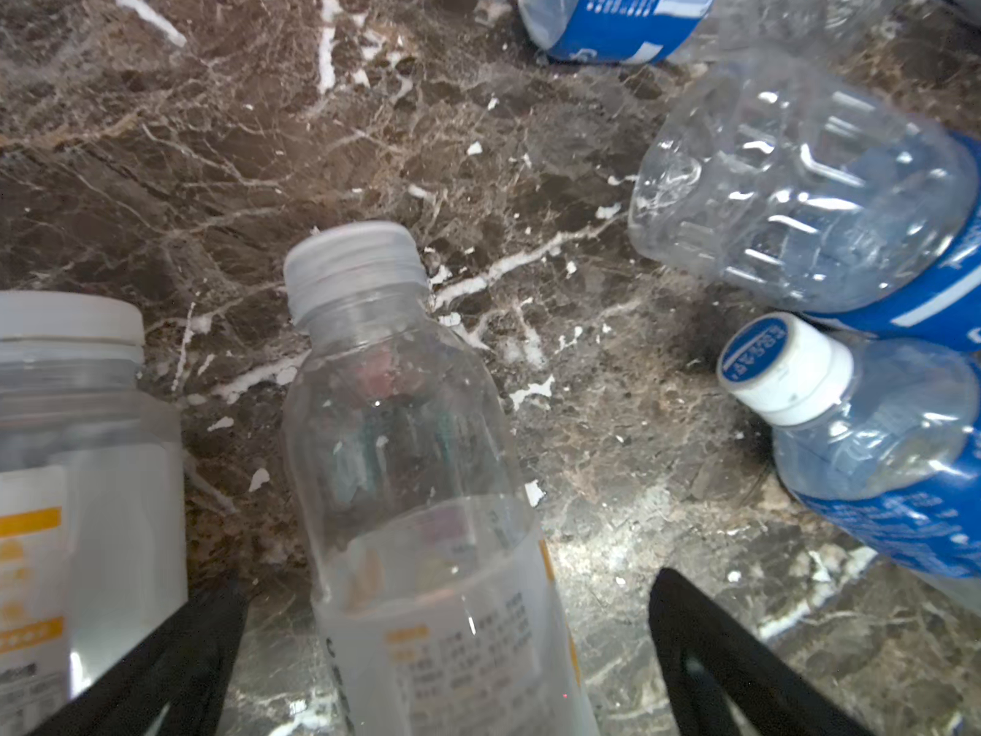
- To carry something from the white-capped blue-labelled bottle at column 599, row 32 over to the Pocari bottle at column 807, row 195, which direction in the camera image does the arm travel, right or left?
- Right
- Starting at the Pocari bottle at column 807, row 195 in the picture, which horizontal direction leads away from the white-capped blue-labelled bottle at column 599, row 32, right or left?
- Right
